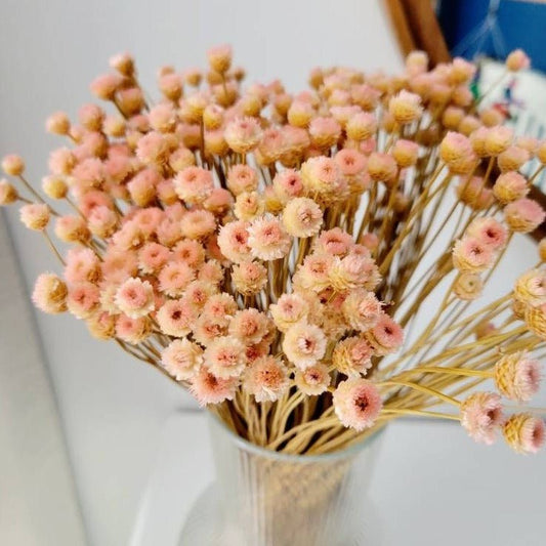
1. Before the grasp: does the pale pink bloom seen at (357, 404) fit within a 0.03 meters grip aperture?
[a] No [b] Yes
[b] Yes
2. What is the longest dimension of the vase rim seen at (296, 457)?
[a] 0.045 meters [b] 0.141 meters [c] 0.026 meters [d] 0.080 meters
[d] 0.080 meters
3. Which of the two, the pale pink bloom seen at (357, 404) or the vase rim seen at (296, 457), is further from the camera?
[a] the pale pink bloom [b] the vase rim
[b] the vase rim
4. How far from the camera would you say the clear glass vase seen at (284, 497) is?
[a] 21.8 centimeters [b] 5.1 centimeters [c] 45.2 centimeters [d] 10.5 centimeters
[c] 45.2 centimeters
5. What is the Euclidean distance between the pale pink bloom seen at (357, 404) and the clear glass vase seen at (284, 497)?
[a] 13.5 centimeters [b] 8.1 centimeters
[a] 13.5 centimeters
